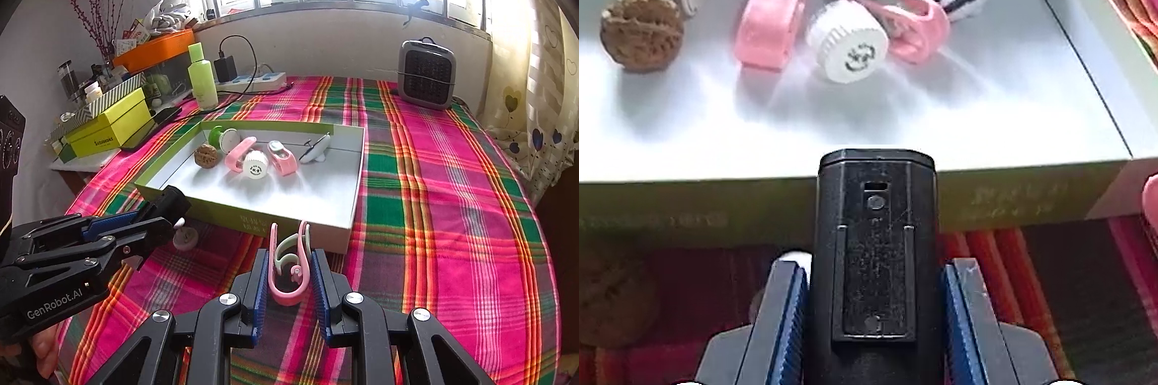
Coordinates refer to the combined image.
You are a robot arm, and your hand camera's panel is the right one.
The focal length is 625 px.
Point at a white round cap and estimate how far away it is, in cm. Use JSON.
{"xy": [847, 42], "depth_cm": 22.4}
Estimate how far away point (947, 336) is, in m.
0.111
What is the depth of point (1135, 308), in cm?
19.4
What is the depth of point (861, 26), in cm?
22.4
